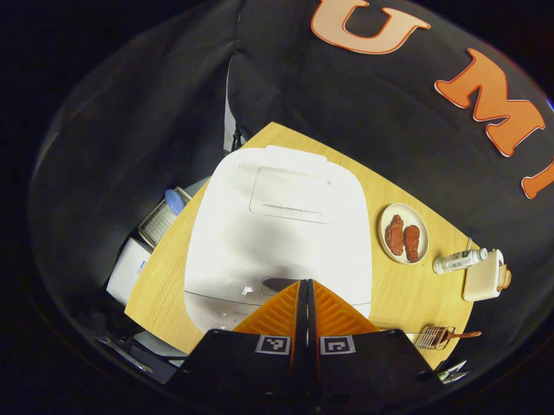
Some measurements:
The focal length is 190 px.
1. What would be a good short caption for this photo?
Gripper facing a white appliance on a wooden table
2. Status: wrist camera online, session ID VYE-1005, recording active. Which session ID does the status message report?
VYE-1005
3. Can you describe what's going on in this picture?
A gripper with orange fingers reaches toward a large white rounded appliance on a light wooden table. To the right are a dish holding two reddish-brown pieces of food, a bottle, and a few kitchen items. Dark fabric surrounds the table, with big orange letters on it.
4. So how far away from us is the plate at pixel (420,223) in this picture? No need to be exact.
46 cm
